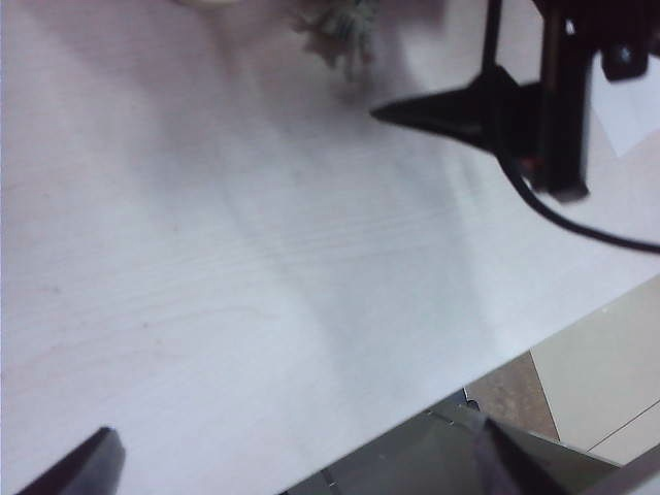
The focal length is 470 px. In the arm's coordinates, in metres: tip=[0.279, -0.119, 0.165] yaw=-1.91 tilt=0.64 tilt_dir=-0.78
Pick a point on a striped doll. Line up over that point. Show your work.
Striped doll: pixel (340, 25)
Where the gripper would land: (230, 343)
Gap right in the image ≈ 0.049 m
Gap up in the image ≈ 0.162 m
Image right, in the arm's axes = (cos(yaw), sin(yaw)) = (cos(-1.91), sin(-1.91)) = (-0.333, -0.943)
Image up, in the arm's axes = (-sin(yaw), cos(yaw)) = (0.943, -0.333)
Move = gap right * image right + gap up * image up = 0.049 * (-0.333, -0.943) + 0.162 * (0.943, -0.333) = (0.136, -0.100) m
Target = tip + move = (0.279, -0.119) + (0.136, -0.100) = (0.415, -0.219) m
Distance to move = sqrt(0.136^2 + (-0.100)^2) = 0.169 m
Lined up before moving (within 0.02 m)? 0.169 >= 0.02, so no
